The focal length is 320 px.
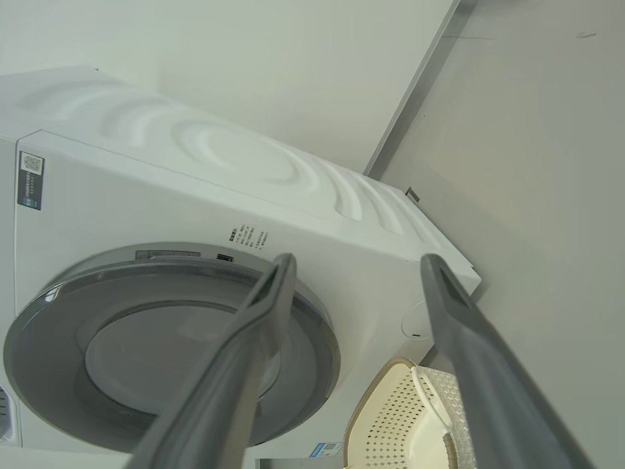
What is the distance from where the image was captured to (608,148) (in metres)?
0.407

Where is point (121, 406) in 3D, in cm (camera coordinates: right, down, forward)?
(-33.6, 30.2, 56.1)

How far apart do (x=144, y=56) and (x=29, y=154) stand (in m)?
0.602

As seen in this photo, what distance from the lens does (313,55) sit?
87.2 cm

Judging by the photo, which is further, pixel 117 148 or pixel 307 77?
pixel 307 77

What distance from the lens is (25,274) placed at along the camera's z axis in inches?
16.81

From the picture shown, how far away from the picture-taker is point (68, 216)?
399 mm

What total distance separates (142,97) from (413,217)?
2.038 feet

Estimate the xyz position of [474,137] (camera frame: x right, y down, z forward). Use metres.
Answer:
(0.367, -0.221, 0.701)

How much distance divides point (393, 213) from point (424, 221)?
0.095 meters

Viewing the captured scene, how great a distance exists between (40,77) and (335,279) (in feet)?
1.887

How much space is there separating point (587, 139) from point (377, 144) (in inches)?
24.31

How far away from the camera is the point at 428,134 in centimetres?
90.5

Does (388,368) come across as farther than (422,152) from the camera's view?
No

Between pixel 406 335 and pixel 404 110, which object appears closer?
pixel 406 335

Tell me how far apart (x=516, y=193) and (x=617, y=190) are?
0.552ft

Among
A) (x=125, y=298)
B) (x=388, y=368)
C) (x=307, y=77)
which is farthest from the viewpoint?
(x=307, y=77)

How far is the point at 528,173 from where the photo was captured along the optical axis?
1.733 ft

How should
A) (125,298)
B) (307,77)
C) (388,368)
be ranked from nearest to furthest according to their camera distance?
1. (125,298)
2. (388,368)
3. (307,77)

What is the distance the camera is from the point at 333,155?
1009 mm

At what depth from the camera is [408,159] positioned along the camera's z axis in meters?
0.979

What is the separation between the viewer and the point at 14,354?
42.2 centimetres

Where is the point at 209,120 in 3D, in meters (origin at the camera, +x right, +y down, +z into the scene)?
(-0.227, -0.253, 0.753)
